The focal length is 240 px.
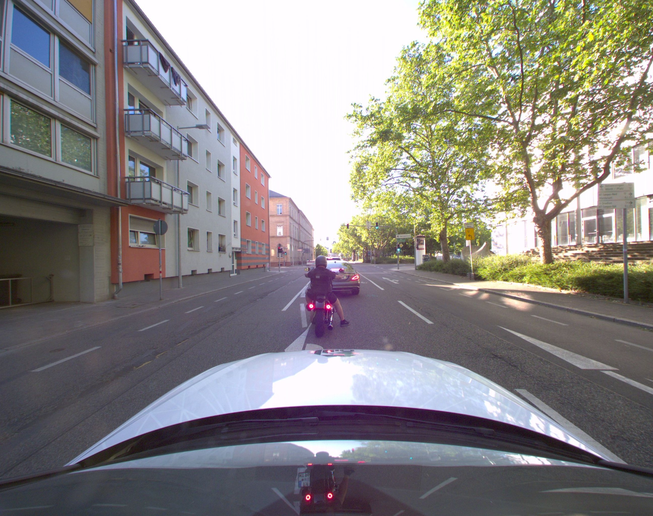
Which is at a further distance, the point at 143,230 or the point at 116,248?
the point at 143,230

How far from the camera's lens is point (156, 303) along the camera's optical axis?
30.1 ft

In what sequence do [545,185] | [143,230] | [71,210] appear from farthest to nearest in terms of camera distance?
[545,185]
[143,230]
[71,210]

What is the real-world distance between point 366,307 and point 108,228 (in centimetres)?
1018

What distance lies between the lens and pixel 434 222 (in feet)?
61.7

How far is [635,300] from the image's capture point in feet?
23.3

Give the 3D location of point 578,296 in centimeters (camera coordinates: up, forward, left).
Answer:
(-135, 830, -839)

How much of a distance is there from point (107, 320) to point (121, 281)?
3.58 metres

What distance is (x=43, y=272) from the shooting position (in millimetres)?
9061

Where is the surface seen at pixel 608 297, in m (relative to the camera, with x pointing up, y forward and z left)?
(-1.29, 7.78, -8.83)

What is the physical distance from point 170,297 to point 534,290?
49.4 ft

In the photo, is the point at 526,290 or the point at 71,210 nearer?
the point at 71,210

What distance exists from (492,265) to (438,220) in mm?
7182

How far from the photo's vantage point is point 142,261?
10.8 meters

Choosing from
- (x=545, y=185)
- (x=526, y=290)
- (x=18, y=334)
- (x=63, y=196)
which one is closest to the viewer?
(x=18, y=334)

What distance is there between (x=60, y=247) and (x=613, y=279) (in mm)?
19308

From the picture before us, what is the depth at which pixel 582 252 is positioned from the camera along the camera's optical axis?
53.7ft

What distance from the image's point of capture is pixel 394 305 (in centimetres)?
777

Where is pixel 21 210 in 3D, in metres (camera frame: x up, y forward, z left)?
(1.36, 7.25, 9.18)

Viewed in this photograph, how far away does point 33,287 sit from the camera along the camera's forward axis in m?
9.10

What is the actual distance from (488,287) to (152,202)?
15.2m

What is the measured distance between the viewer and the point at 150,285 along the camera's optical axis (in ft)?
37.9

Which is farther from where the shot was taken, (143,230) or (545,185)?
(545,185)
